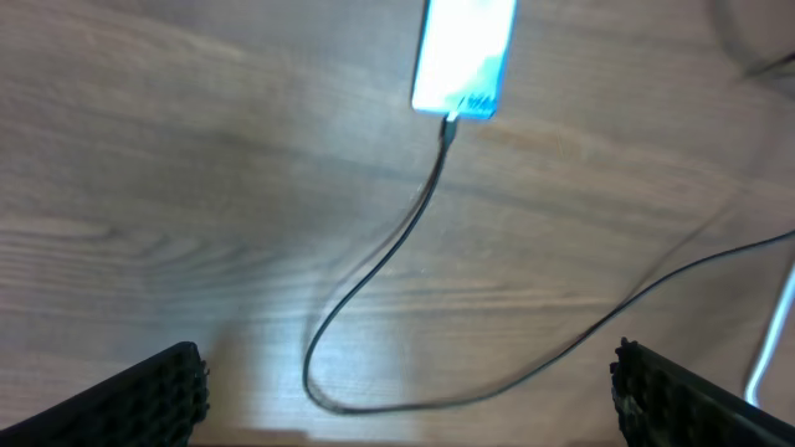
How far left or right of the fingertips is the phone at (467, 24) in cm? Answer in a sentence. Answer: For the fingers to line up with the phone, the hand should shift 5.7 cm to the right.
Along the gripper's pointing direction, how far is the fingertip plane from the phone in cm? Answer in a sentence. Answer: The along-axis distance from the fingertips to the phone works out to 30.1 cm.
in gripper frame, up/down to the phone in cm? Answer in a sentence. Answer: In the eye-in-hand camera, the up/down gap between the gripper's aim and the phone is 7.4 cm up.
